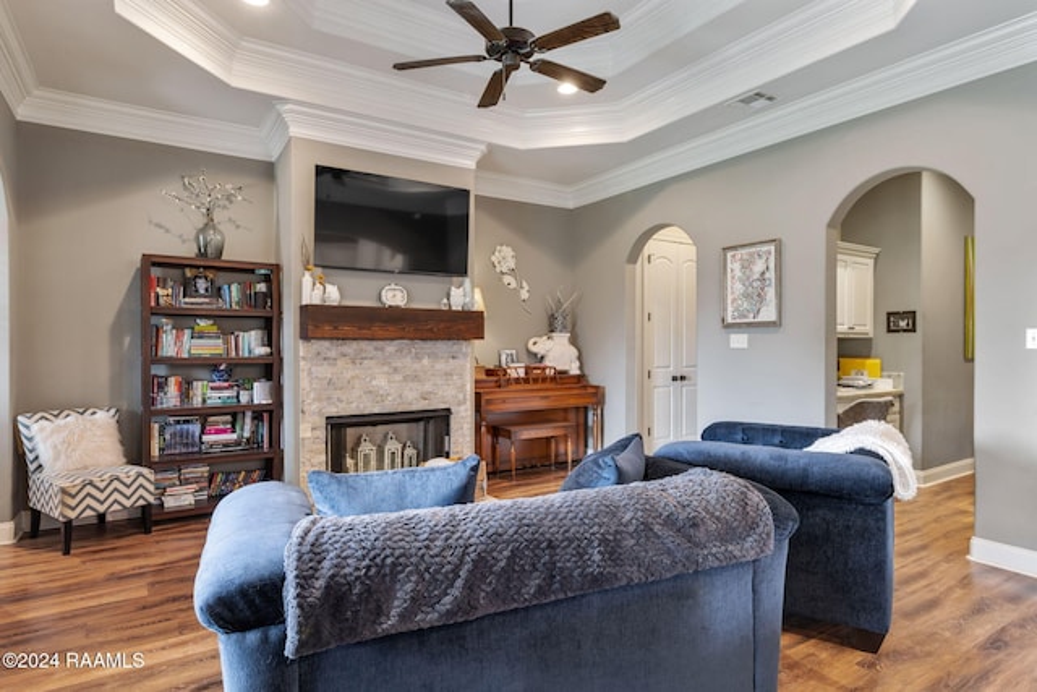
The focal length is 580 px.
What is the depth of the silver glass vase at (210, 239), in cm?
423.0
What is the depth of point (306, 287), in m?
4.102
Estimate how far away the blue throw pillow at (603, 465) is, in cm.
181.3
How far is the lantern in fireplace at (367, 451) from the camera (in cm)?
448.0
